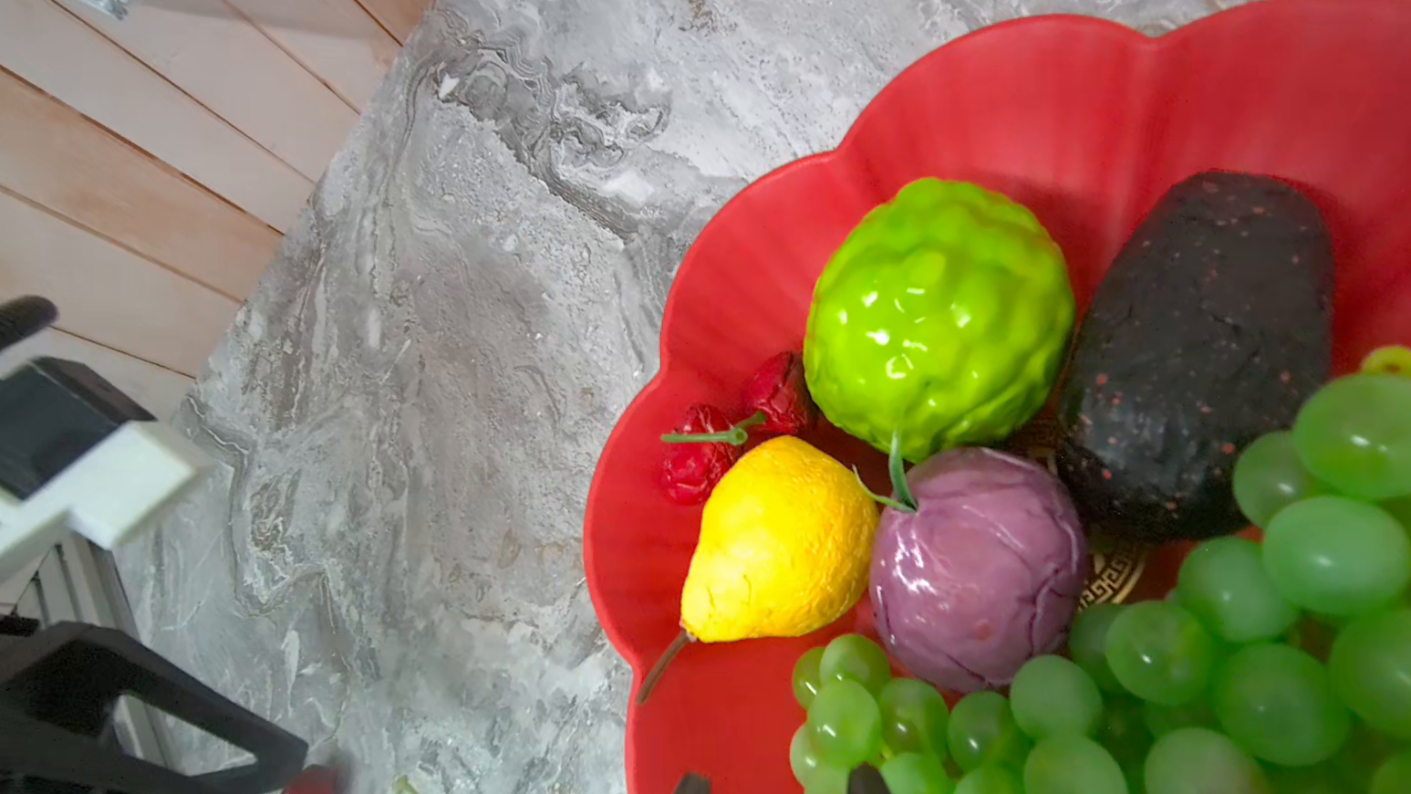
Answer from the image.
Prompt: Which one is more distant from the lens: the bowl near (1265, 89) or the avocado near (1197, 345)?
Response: The bowl

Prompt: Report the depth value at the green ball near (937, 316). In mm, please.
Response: 139 millimetres

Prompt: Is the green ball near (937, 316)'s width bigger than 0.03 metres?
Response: Yes

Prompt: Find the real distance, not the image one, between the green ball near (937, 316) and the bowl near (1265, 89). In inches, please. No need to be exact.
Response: 4 inches

